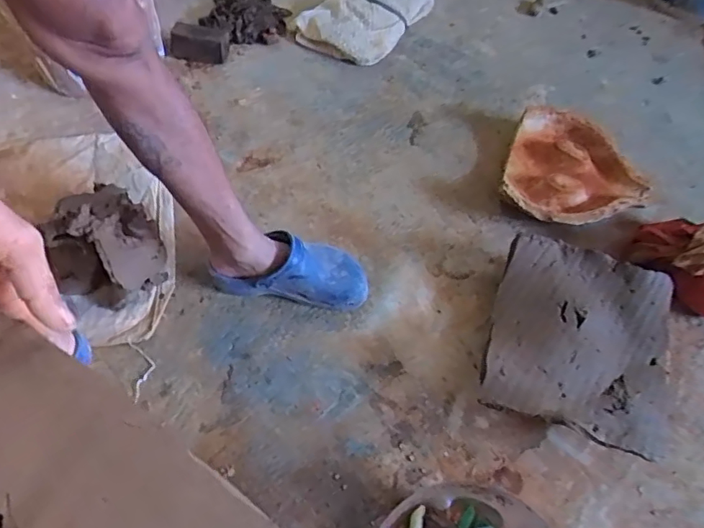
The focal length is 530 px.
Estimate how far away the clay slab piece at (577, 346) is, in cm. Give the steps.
Endpoints: (488, 336), (673, 393)
Real size ≈ 30.1 cm
Apparent size = √((673 − 488)² + (393 − 336)²) = 194 px
Depth = focal length × real size / apparent size = 530 × 30.1 / 194 = 82.2 cm
